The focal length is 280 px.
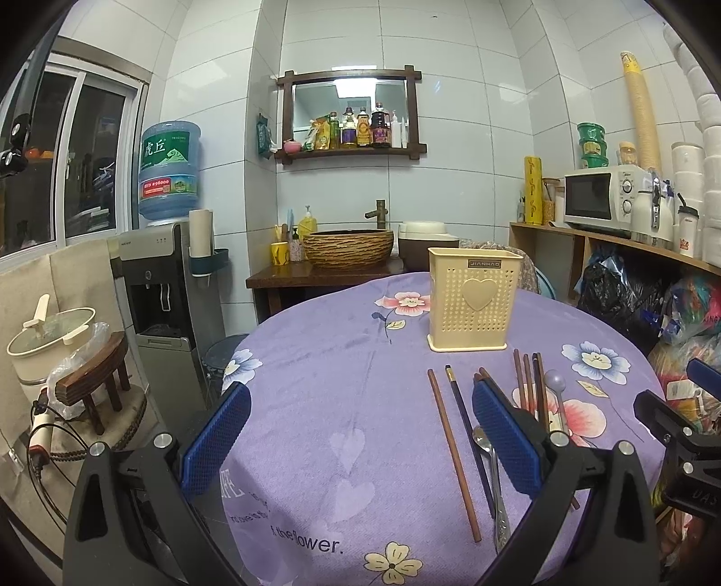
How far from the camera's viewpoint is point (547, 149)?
3.561 ft

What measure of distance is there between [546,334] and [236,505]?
21.48 inches

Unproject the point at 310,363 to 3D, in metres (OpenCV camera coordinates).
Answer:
(-0.075, 0.090, 0.396)

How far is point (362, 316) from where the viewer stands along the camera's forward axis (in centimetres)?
57.0

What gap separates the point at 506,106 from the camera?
3.760ft

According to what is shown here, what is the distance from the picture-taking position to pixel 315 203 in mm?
1362

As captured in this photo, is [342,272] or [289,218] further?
[289,218]

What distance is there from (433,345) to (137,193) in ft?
3.967

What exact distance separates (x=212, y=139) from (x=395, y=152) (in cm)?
86.6

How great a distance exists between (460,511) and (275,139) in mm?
1568

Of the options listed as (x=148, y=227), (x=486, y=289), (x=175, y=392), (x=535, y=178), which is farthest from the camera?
(x=535, y=178)

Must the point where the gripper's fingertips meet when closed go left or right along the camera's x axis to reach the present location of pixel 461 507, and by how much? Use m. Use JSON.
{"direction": "right", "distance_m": 0.080}

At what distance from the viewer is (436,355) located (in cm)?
41.0

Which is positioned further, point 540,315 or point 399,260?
point 399,260

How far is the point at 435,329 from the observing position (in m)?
0.414

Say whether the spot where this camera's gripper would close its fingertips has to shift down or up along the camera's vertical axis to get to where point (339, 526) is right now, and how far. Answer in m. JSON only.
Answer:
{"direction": "down", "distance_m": 0.134}

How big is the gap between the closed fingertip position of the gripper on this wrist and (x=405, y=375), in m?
0.249

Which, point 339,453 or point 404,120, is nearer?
point 339,453

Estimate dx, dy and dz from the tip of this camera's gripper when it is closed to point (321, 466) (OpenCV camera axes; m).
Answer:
(-0.037, 0.114, 0.088)

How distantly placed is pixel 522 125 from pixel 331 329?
5.322ft

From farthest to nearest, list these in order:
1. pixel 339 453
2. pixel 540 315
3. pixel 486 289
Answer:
pixel 540 315
pixel 486 289
pixel 339 453

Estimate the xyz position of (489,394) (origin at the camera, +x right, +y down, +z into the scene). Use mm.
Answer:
(49, 35, 94)

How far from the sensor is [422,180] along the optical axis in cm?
131.8

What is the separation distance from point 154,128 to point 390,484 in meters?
1.204

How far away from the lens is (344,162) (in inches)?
50.99

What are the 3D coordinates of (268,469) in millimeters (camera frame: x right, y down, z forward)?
(-85, 153, 211)

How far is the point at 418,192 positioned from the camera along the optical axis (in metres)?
1.337
